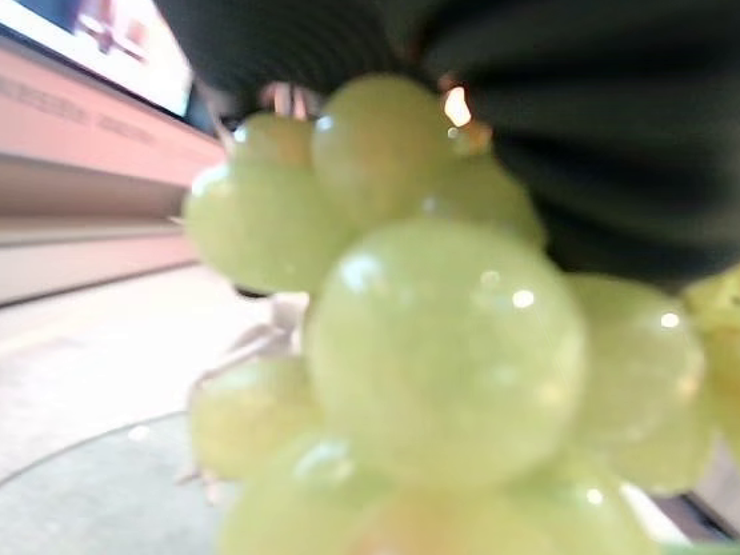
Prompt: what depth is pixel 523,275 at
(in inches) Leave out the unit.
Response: 2.3

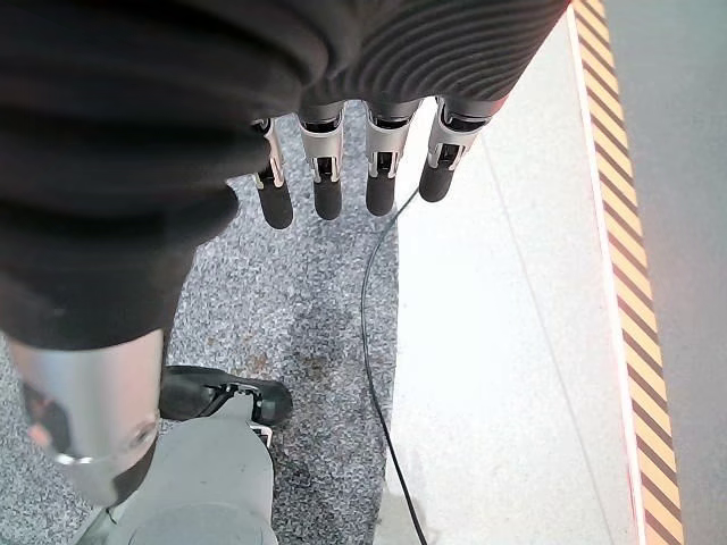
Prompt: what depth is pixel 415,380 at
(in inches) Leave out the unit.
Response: 22.6

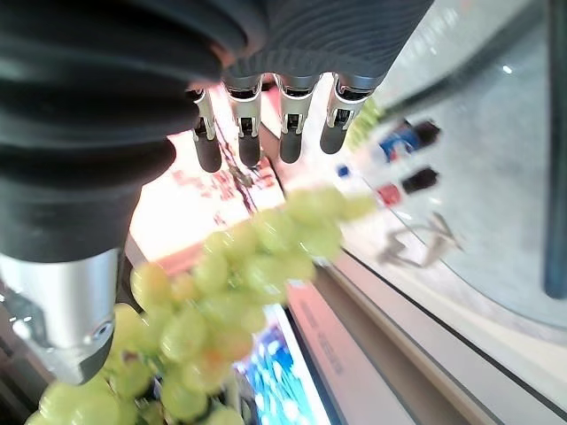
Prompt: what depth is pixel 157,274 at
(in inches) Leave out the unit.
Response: 6.6

